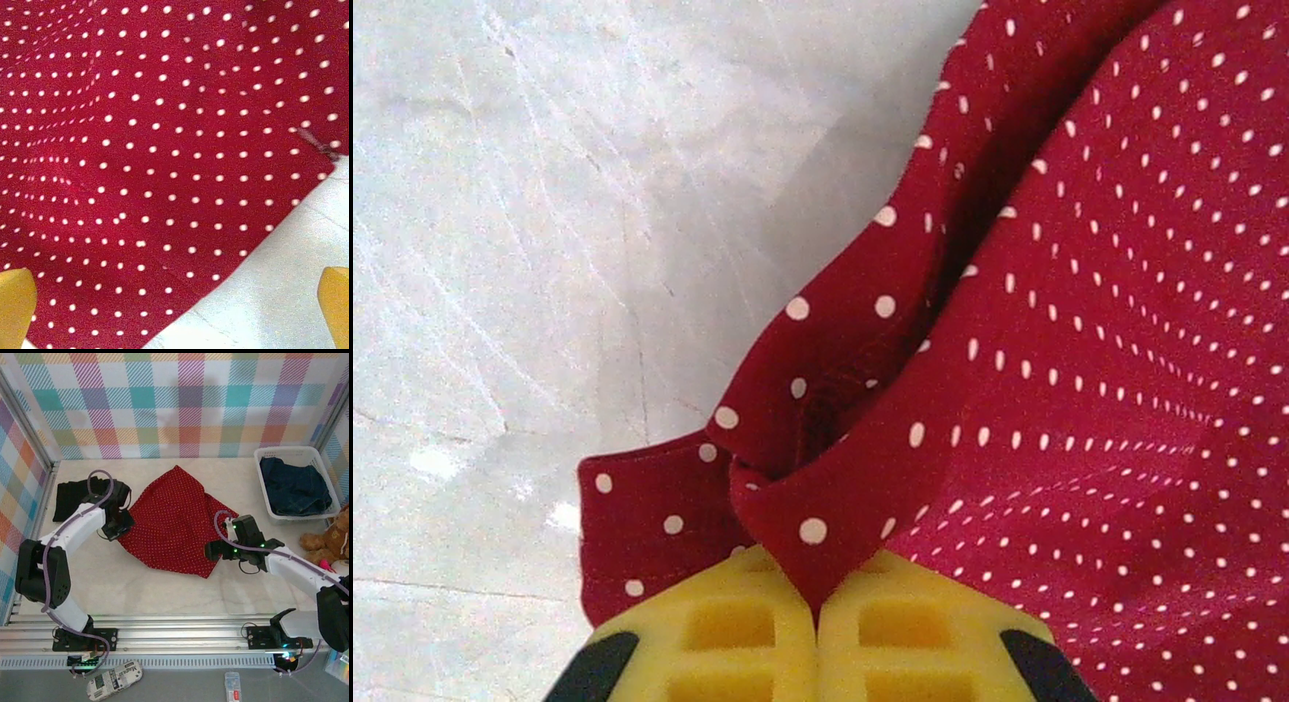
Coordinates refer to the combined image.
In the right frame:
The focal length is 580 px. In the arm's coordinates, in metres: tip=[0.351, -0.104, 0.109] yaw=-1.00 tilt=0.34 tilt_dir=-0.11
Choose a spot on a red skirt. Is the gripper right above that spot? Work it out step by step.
Red skirt: pixel (1056, 366)
Spot straight below the gripper: (751, 415)
Gap right in the image ~ 0.080 m
Gap up in the image ~ 0.019 m
Image right, in the arm's axes = (cos(yaw), sin(yaw)) = (cos(-1.00), sin(-1.00)) = (0.540, -0.841)
Image up, in the arm's axes = (-sin(yaw), cos(yaw)) = (0.841, 0.540)
Move = gap right * image right + gap up * image up = 0.080 * (0.540, -0.841) + 0.019 * (0.841, 0.540) = (0.059, -0.057) m
Goal = tip + move = (0.351, -0.104) + (0.059, -0.057) = (0.410, -0.161) m
Distance to move = sqrt(0.059**2 + (-0.057)**2) = 0.082 m
Lined up (within 0.02 m)? 0.082 >= 0.02, so no
